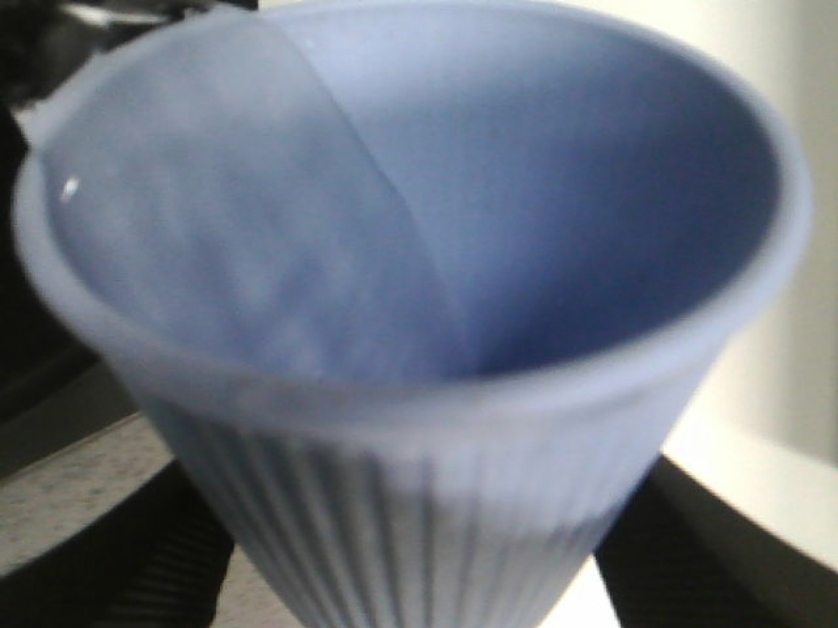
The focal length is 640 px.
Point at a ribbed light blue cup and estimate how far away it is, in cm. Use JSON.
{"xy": [405, 301], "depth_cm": 14.7}
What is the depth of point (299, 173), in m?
0.126
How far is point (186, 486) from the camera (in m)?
0.095
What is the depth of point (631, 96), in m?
0.102
